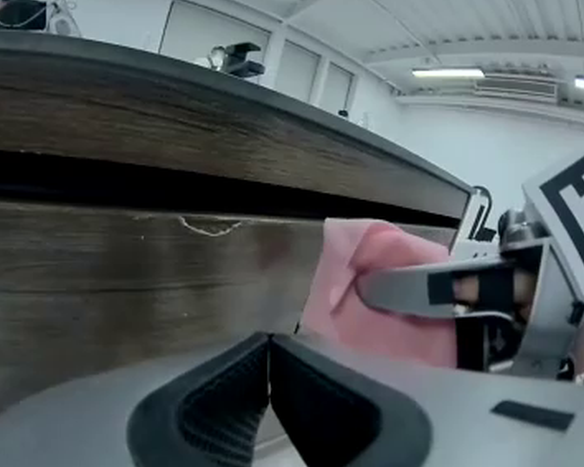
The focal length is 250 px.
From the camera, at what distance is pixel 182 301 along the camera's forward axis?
7.26 inches

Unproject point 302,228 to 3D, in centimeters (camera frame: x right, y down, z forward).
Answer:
(1.0, -0.4, 22.8)

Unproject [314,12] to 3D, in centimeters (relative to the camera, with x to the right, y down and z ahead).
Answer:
(41.6, -323.1, 293.0)

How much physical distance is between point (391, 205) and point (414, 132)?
5671 mm

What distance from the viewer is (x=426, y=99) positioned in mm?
4425

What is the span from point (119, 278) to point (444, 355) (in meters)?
0.232

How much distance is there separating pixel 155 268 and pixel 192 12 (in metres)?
4.141

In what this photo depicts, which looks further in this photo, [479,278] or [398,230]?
[398,230]

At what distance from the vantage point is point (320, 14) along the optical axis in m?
2.952

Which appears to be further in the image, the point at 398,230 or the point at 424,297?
the point at 398,230

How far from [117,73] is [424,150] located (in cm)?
570.8

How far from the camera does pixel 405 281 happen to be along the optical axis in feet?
0.519

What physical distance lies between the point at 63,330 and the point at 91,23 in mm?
3939

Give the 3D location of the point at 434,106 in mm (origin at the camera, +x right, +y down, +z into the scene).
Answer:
(2990, -2543, 4507)

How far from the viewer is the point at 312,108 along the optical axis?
0.588ft

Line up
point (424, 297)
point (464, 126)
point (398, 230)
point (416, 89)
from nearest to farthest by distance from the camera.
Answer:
point (424, 297), point (398, 230), point (464, 126), point (416, 89)

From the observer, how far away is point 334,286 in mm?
191

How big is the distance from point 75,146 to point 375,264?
8.24 inches

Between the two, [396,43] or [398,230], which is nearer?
[398,230]

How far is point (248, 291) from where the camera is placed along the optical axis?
0.221 m

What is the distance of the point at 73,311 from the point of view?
0.442ft

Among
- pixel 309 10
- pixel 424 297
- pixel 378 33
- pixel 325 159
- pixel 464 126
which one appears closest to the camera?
pixel 424 297

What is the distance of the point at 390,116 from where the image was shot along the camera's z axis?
5.023 metres
